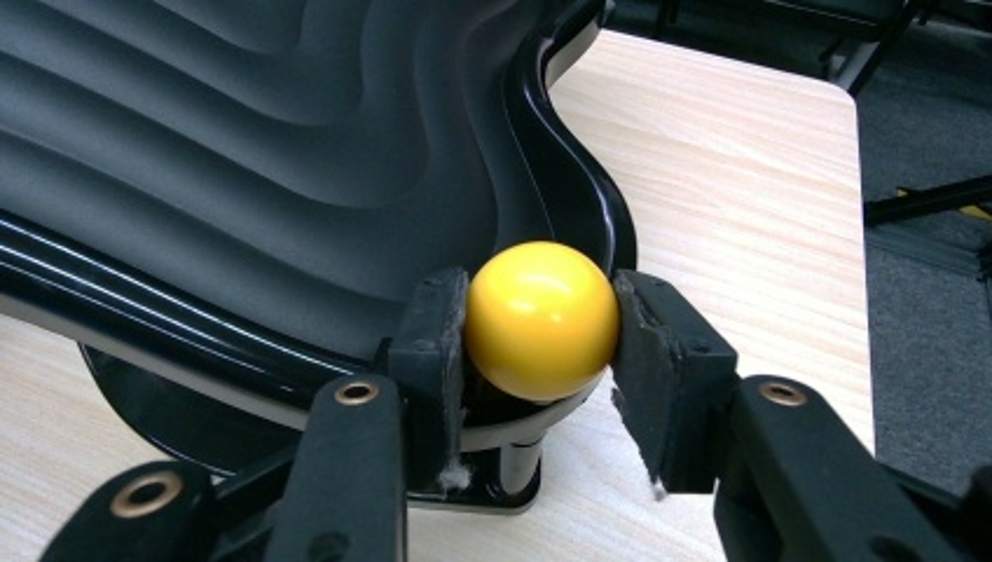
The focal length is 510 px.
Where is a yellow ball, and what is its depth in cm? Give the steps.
Location: (541, 317)
Edge pixels: (541, 242), (541, 401)
Size in pixels = 401 − 242 = 159 px
Physical size ≈ 3.0 cm
Distance = focal length × physical size / size in pixels = 510 × 3.0 / 159 = 9.6 cm
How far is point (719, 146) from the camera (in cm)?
34.8
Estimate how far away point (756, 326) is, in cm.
26.3
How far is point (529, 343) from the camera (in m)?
0.090
